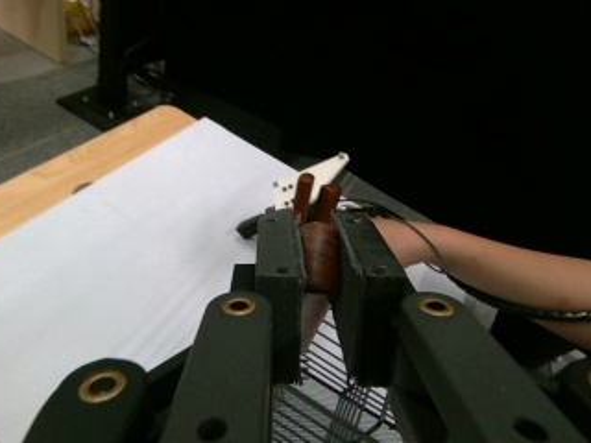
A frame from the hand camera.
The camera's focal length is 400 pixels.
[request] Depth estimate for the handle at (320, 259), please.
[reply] 9.9 centimeters
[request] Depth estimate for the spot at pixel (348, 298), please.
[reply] 8.7 centimeters
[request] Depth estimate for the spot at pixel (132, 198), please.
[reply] 49.2 centimeters
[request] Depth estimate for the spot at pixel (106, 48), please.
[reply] 151.6 centimeters
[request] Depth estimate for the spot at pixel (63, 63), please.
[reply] 183.1 centimeters
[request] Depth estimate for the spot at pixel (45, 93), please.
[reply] 164.7 centimeters
